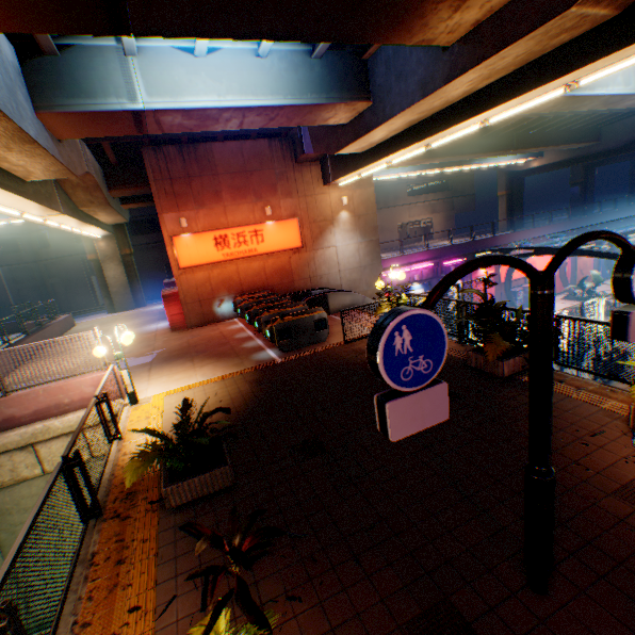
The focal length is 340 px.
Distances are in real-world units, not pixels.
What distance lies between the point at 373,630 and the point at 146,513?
376 cm

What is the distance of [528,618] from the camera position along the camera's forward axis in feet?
10.5

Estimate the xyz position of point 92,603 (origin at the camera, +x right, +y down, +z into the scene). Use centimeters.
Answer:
(-267, 339, 389)

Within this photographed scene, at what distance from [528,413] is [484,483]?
2.45 metres

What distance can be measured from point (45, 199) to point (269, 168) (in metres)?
10.1

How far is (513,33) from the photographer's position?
7.17 meters

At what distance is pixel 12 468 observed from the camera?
345 inches

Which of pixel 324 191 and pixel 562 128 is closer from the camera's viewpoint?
pixel 324 191

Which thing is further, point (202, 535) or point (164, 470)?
point (164, 470)

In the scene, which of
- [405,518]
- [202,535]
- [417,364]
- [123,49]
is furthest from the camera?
[123,49]

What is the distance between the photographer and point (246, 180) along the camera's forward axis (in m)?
17.8

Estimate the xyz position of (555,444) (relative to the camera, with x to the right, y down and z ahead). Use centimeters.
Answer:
(373, 201, 543)

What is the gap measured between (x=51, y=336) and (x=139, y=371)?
40.2 ft

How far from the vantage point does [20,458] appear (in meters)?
8.81

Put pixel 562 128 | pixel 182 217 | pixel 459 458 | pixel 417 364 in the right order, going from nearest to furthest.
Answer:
pixel 417 364 → pixel 459 458 → pixel 182 217 → pixel 562 128

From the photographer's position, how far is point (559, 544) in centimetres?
386

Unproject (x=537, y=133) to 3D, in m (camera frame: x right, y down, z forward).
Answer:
(18.68, -15.62, 29.96)

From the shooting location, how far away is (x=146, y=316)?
77.9 ft

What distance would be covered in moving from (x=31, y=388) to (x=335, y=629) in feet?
31.7

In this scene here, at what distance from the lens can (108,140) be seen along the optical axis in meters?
15.2

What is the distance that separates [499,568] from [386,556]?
1.20 metres

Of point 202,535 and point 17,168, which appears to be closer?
point 202,535

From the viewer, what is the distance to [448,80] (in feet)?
28.8
